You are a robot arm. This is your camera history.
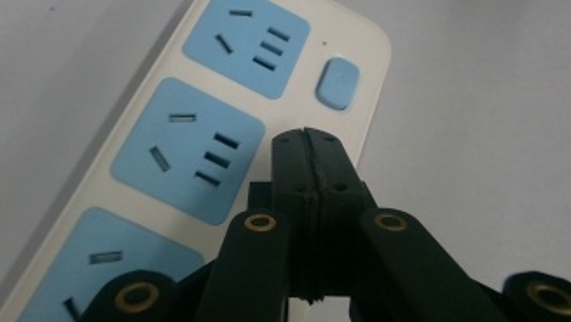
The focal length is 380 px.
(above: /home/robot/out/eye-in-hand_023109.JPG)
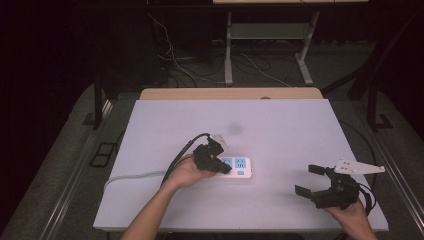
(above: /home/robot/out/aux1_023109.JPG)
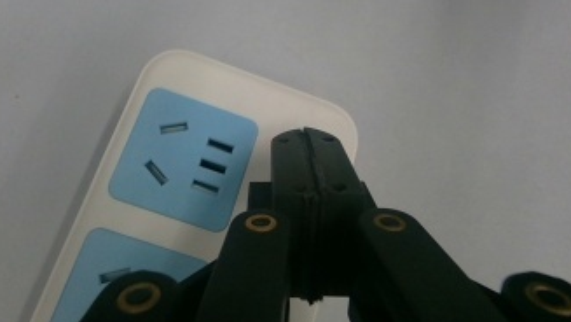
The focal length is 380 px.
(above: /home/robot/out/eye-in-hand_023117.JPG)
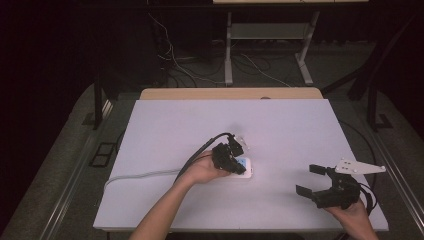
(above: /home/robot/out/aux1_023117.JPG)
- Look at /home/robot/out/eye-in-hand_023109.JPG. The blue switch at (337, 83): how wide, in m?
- From the image, the width of the blue switch at (337, 83) is estimated at 0.013 m.
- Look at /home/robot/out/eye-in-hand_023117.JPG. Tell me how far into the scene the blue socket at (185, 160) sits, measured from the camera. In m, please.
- The depth of the blue socket at (185, 160) is 0.109 m.
